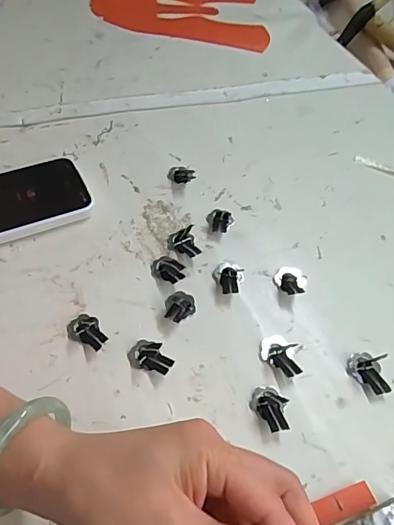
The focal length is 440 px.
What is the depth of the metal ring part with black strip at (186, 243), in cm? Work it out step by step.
Opposite edges: (181, 228), (191, 258)
Actual size ≈ 2.9 cm
Apparent size = √((191 - 181)² + (258 - 228)²) = 32 px
Distance from the camera = focal length × actual size / apparent size = 440 × 2.9 / 32 = 39.9 cm
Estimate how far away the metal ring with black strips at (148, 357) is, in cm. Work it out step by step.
Opposite edges: (128, 352), (174, 363)
Actual size ≈ 3.7 cm
Apparent size = √((174 - 128)² + (363 - 352)²) = 47 px
Distance from the camera = focal length × actual size / apparent size = 440 × 3.7 / 47 = 34.6 cm
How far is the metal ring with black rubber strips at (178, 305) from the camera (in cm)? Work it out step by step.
Opposite edges: (179, 291), (179, 322)
Actual size ≈ 2.7 cm
Apparent size = 322 - 291 = 31 px
Distance from the camera = focal length × actual size / apparent size = 440 × 2.7 / 31 = 38.3 cm
